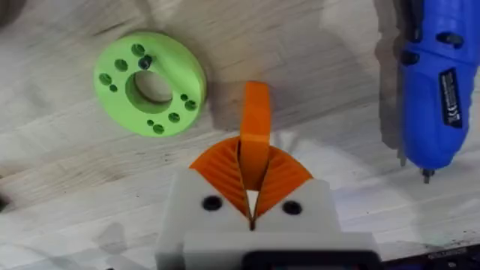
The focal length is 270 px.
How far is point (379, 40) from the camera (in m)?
0.21
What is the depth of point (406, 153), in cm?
23.8
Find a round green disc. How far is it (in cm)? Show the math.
Pixel: (148, 52)
Edges: (101, 54), (198, 113)
Size in the image = √((198 - 101)² + (113 - 54)²) = 114 px
True size ≈ 8.5 cm
Distance = focal length × true size / size in the image = 270 × 8.5 / 114 = 20.1 cm
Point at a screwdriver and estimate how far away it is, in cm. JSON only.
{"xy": [440, 53], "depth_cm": 18.1}
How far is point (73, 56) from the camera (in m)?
0.23
